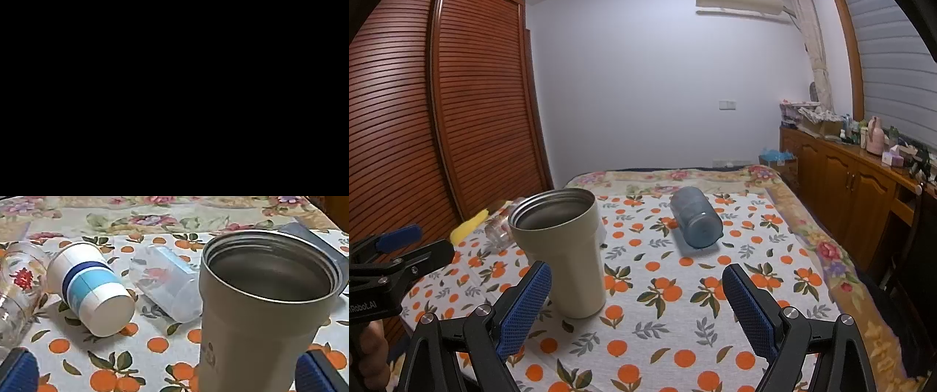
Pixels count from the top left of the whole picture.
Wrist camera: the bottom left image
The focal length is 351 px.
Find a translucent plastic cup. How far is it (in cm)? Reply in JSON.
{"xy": [165, 286], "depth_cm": 34.7}
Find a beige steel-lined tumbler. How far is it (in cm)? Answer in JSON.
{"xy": [259, 329], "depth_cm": 18.3}
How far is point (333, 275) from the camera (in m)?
0.203
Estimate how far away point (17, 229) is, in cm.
111.1
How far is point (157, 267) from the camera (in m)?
0.364
